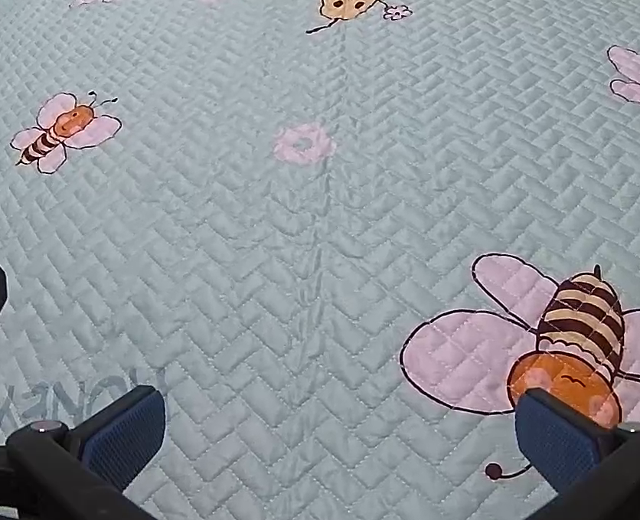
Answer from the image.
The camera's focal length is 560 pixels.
Q: what is distance of the surface at <428, 502> to the camera
I need it in cm. Reply in plain English.
A: The surface at <428, 502> lies at roughly 26.4 centimeters from the camera.
Q: How far does the camera sit from the surface at <622, 182>, in cm? Reply in plain English.
A: From the lens, the surface at <622, 182> is about 36.8 centimeters away.
Q: Give an estimate of the distance between the surface at <428, 502> and the surface at <622, 182>. I need it in cm. Reply in plain English.
A: The Euclidean distance from the surface at <428, 502> to the surface at <622, 182> measures 26.3 centimeters.
Q: I'm trying to figure out how much farther back the surface at <243, 328> is than the surface at <561, 361>. Any idea, in cm? Reply in plain English.
A: Subtracting the depth of the surface at <561, 361> from that of the surface at <243, 328> gives 5.2 centimeters.
Q: Let me know the depth of the surface at <478, 162>. I need it in cm. Reply in plain English.
A: Measured from the camera, the surface at <478, 162> is 40.2 centimeters away.
Q: Distance of the surface at <3, 76> from the lens, in cm? Reply in plain English.
A: In this image, the depth of the surface at <3, 76> is roughly 64.1 centimeters.
Q: How far into the scene is the surface at <99, 233>, counting from the camera, in cm? Reply in plain English.
A: In this image, the depth of the surface at <99, 233> is roughly 42.0 centimeters.
